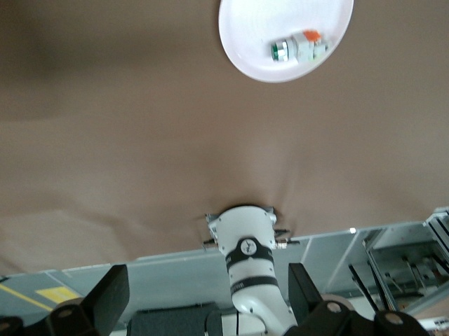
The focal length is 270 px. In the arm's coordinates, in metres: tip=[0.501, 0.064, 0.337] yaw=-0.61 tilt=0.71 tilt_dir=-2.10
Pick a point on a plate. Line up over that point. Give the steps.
Plate: pixel (251, 24)
Spot straight below the gripper: (198, 39)
Gap right in the image: about 0.077 m
Gap up in the image: about 0.019 m
Image right, in the arm's axes = (cos(yaw), sin(yaw)) = (cos(-0.61), sin(-0.61)) = (0.820, -0.573)
Image up, in the arm's axes = (-sin(yaw), cos(yaw)) = (0.573, 0.820)
Move = gap right * image right + gap up * image up = 0.077 * (0.820, -0.573) + 0.019 * (0.573, 0.820) = (0.074, -0.029) m
Goal = tip + move = (0.501, 0.064) + (0.074, -0.029) = (0.575, 0.035) m
Distance to move = sqrt(0.074^2 + (-0.029)^2) = 0.079 m
Lined up before the move (within 0.02 m)? 0.079 >= 0.02, so no
